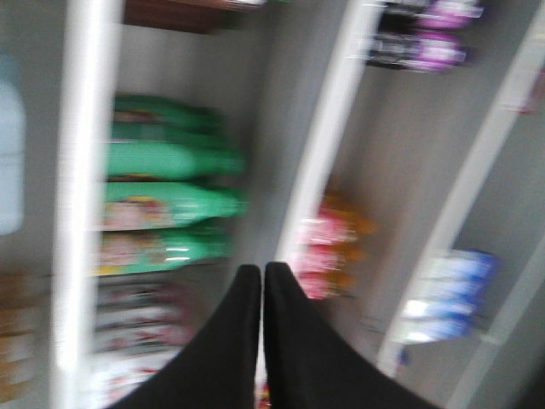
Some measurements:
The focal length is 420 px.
**Tell me how far into the scene the point at [340, 35] sits, measured from the camera.
A: 28.1 centimetres
B: 47.4 centimetres**
B

**I'd like the distance from the camera to the point at [327, 265].
A: 79.2 centimetres
B: 37.1 centimetres**
A

**How do the point at [404, 63] and the point at [317, 251] compare, which is closer to the camera?
A: the point at [404, 63]
B: the point at [317, 251]**
A

**If you stretched a string from the point at [327, 265] straight to the point at [404, 63], how long would it be?
A: 153.9 centimetres
B: 77.0 centimetres
C: 19.3 centimetres
D: 38.5 centimetres**
D

**Does the point at [167, 357] fall at a range of less than 130 centimetres from the camera?
A: Yes
B: No**
A

**Not the pixel distance, the real one: how far is the point at [340, 35] from the point at [323, 239]?
A: 40.0 centimetres
B: 66.6 centimetres**
A

**How far does the camera sit from the point at [323, 239]?
A: 49.0 centimetres
B: 77.1 centimetres
C: 31.1 centimetres**
B

**How much is the distance from the point at [167, 357] to the point at [340, 91]?
A: 112.7 centimetres
B: 64.6 centimetres
C: 196.6 centimetres**
B

